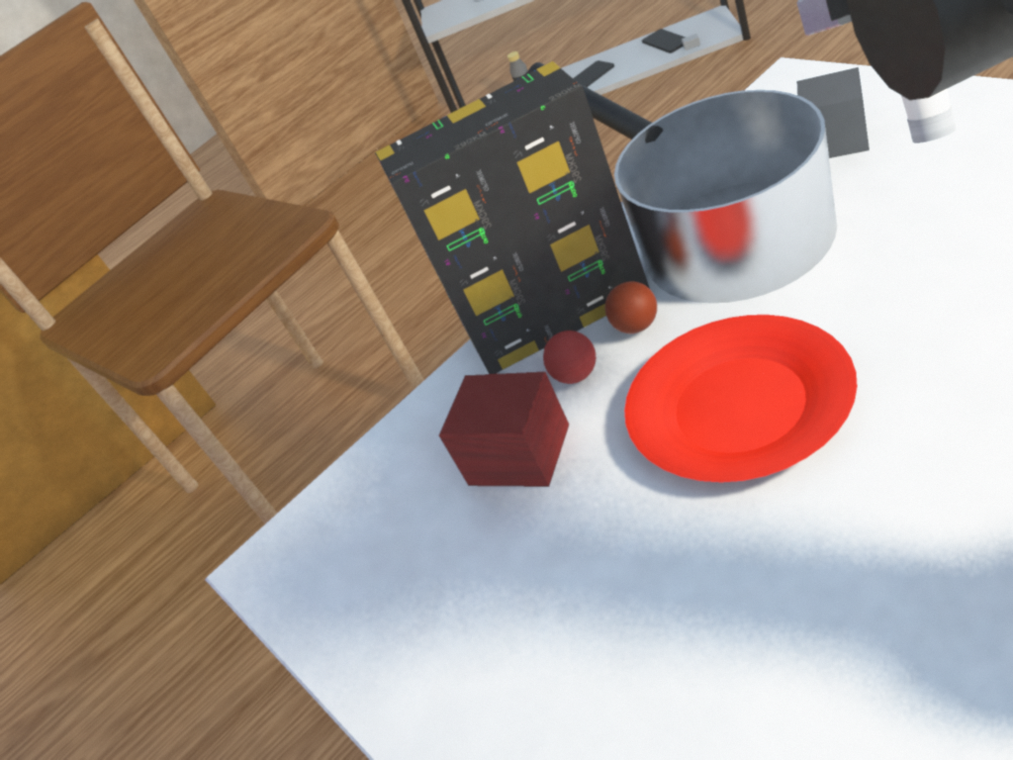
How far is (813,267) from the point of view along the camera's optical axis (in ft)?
2.55

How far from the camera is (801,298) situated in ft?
2.48

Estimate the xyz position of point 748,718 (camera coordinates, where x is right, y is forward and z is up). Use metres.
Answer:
(0.134, 0.533, -0.188)

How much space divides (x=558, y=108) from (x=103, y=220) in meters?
1.27

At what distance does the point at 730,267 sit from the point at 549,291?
147 millimetres

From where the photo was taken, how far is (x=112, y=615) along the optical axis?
1794 millimetres

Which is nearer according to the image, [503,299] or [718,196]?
[503,299]

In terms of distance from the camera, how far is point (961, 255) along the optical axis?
72.9 centimetres

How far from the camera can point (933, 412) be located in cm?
63.5

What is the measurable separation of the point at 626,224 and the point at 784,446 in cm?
23.6

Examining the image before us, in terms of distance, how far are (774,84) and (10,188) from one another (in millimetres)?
1256

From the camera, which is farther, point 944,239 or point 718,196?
point 718,196

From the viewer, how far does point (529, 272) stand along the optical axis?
30.59 inches

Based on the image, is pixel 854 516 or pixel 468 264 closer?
pixel 854 516

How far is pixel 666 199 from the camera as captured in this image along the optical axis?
88.0cm

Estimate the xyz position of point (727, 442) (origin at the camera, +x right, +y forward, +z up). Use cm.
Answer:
(15.5, 67.4, -4.4)

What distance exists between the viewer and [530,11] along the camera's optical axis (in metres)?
3.18
